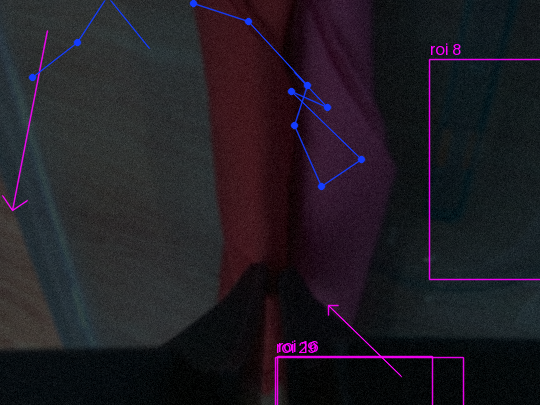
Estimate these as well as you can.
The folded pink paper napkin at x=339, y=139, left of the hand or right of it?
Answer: Right.
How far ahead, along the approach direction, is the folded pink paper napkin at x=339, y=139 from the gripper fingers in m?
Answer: 0.018 m.
